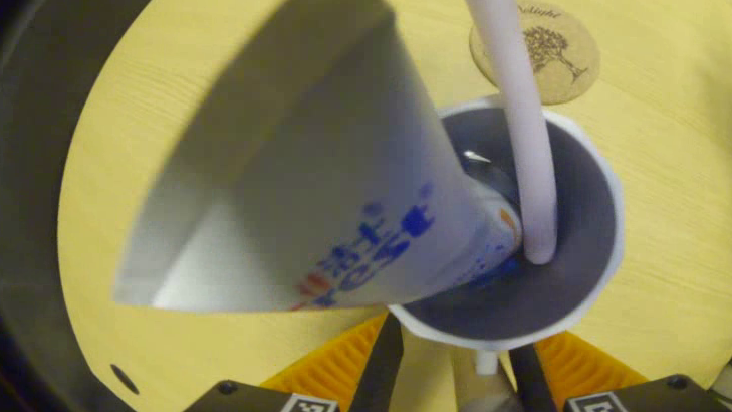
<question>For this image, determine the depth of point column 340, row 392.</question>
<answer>Around 83 mm</answer>
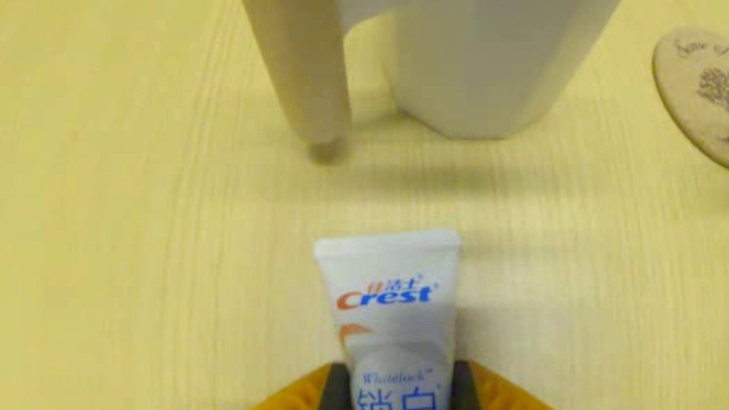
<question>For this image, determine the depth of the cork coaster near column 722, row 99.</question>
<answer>Around 175 mm</answer>
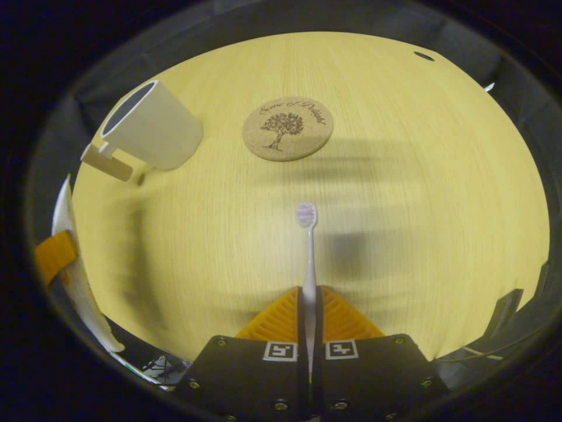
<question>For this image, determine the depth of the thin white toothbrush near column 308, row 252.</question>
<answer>Around 144 mm</answer>
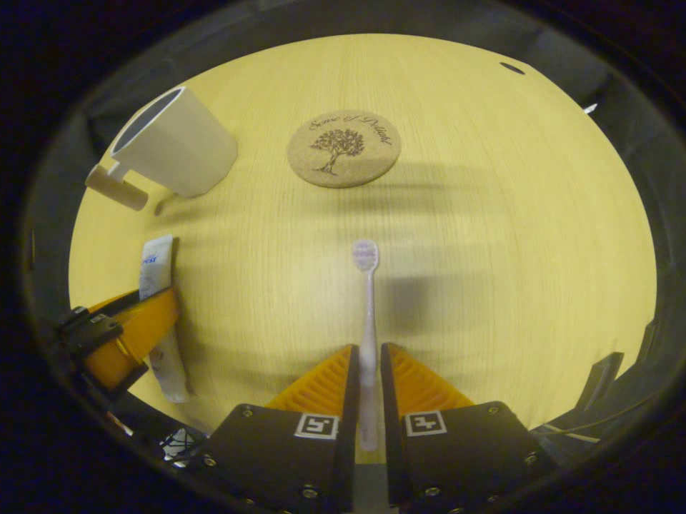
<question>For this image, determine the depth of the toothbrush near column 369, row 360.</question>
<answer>Around 131 mm</answer>
